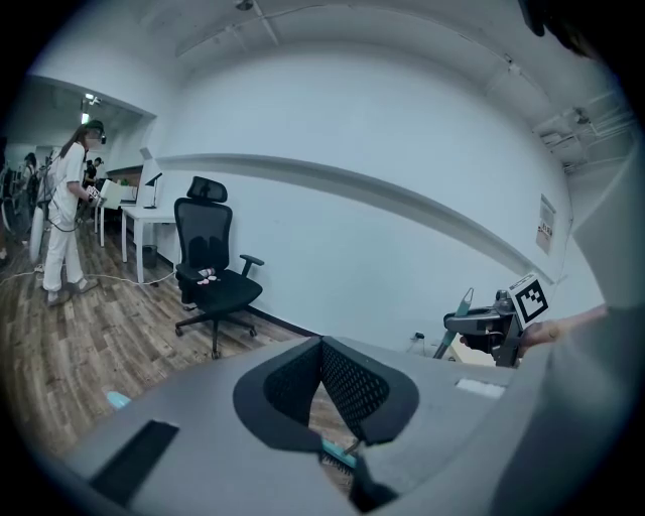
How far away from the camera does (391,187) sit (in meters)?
1.005

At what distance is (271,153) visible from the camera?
1035mm

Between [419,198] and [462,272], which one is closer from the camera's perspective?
[419,198]

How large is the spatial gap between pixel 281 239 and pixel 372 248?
2.507 feet

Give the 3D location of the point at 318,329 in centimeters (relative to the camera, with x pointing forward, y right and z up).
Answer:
(139.2, -1.4, -66.1)

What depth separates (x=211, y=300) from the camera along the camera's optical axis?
2.744 feet

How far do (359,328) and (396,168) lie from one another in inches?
53.00

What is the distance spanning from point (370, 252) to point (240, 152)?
1.402m

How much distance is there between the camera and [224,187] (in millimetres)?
1094

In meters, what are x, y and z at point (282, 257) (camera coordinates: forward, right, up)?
(1.324, -0.333, 0.025)

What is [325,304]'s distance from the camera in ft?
4.377

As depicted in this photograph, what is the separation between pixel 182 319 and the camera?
3.364ft

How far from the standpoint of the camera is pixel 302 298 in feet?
4.464

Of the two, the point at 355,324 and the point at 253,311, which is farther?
the point at 253,311

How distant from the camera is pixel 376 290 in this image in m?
1.231

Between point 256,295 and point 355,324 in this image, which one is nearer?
point 256,295

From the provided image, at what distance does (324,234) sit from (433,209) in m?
0.929

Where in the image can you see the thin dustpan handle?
(351, 445)
